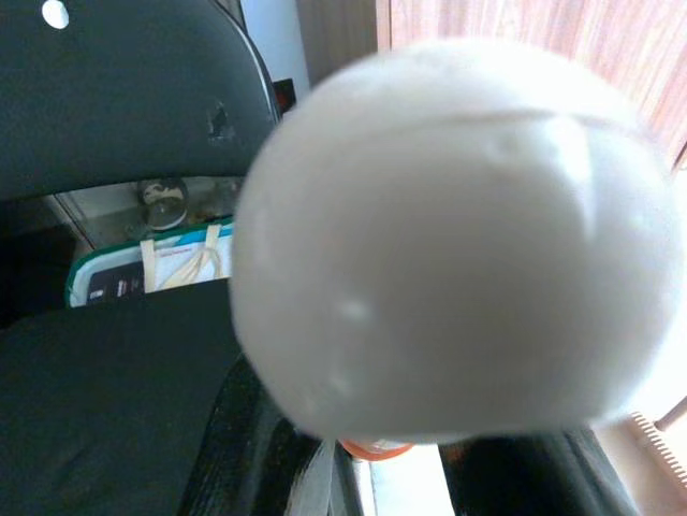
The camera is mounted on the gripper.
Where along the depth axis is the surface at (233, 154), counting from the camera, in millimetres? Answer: 398 millimetres
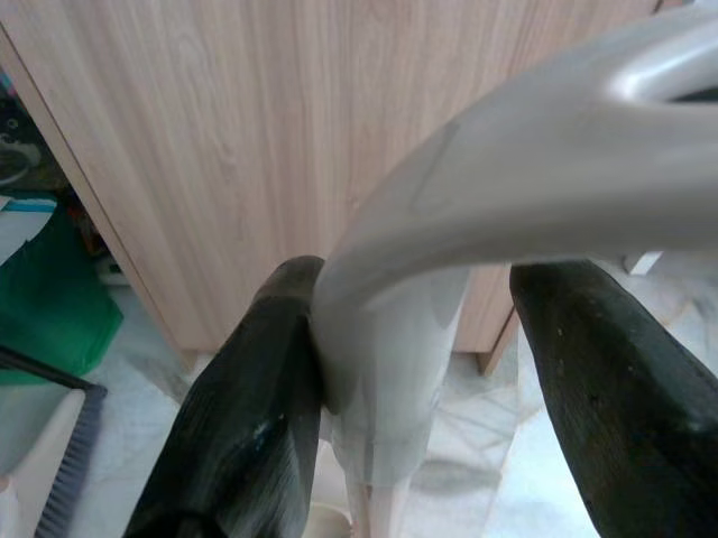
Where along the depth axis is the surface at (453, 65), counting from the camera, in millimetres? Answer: 403 millimetres
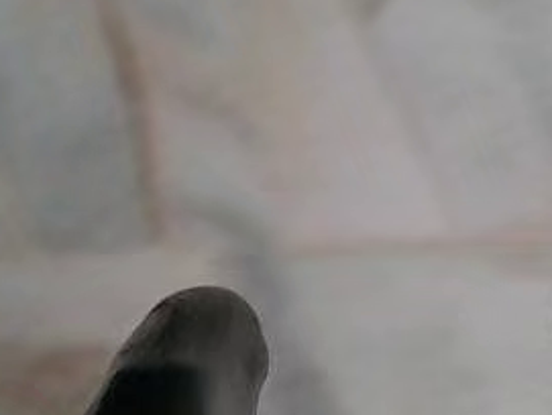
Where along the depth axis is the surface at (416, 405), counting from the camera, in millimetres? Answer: 605 millimetres
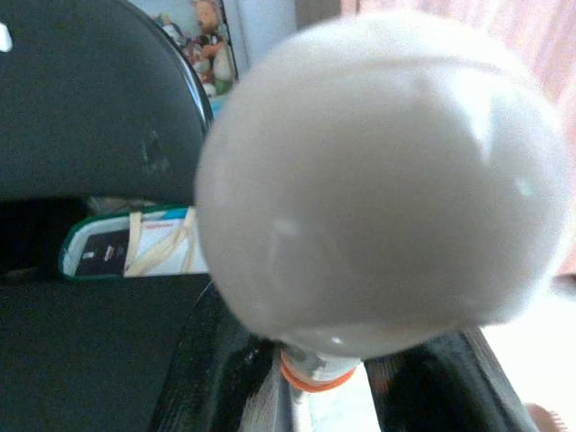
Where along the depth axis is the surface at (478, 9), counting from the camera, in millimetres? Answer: 378 millimetres
